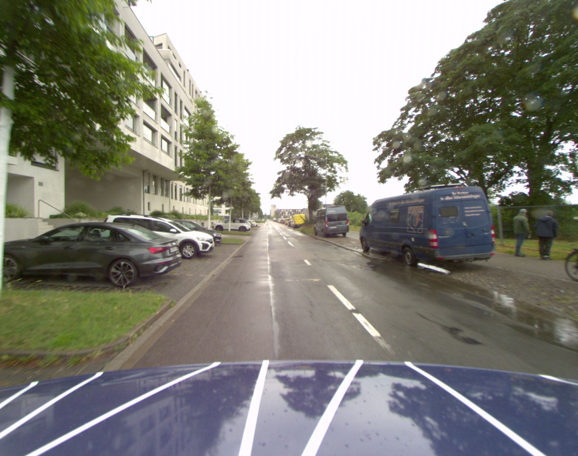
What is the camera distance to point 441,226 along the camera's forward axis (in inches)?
340

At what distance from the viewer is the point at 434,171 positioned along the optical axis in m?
21.1

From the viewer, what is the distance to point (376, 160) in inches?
991

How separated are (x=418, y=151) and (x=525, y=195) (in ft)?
24.6

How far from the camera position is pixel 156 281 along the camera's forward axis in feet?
19.7

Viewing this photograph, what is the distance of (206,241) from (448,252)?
834cm

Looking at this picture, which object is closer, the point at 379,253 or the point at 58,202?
the point at 379,253

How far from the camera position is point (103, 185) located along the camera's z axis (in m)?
26.9

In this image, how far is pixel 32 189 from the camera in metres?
13.5

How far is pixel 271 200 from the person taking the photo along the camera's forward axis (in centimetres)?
3473

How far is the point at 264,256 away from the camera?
499 inches

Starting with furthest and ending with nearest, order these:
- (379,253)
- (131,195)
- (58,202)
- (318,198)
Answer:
1. (318,198)
2. (131,195)
3. (58,202)
4. (379,253)

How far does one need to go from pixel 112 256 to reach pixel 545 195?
2195 centimetres

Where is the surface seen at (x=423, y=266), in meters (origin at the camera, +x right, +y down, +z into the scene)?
(4.34, 1.27, 9.54)

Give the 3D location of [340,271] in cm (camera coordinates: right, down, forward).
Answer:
(163, 145, 939)

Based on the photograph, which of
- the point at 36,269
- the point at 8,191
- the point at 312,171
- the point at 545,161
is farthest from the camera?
the point at 312,171

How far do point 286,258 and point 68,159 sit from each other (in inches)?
344

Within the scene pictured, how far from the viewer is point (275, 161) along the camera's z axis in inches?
1406

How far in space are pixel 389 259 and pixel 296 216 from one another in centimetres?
3666

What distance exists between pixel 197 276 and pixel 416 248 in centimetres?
711

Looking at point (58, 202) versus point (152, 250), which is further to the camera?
point (58, 202)

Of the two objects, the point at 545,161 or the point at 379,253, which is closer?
the point at 379,253

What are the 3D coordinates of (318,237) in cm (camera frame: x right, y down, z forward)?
(268, 91, 2767)
